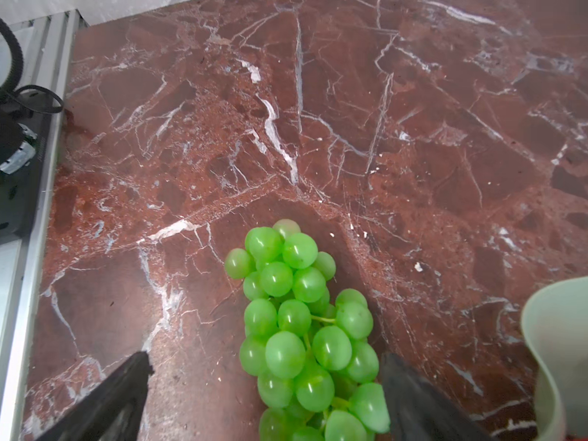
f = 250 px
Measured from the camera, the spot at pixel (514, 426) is 16 cm away.
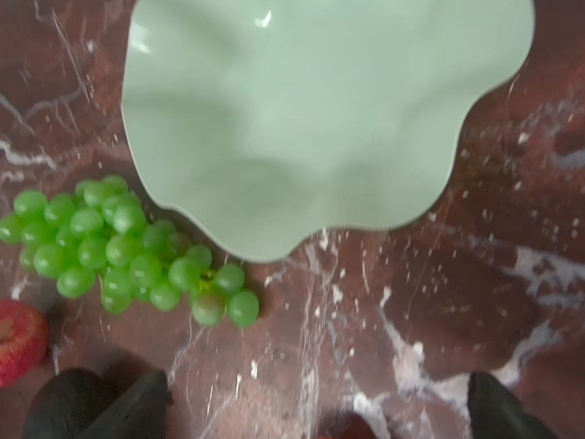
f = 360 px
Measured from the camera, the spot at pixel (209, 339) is 25 cm away.
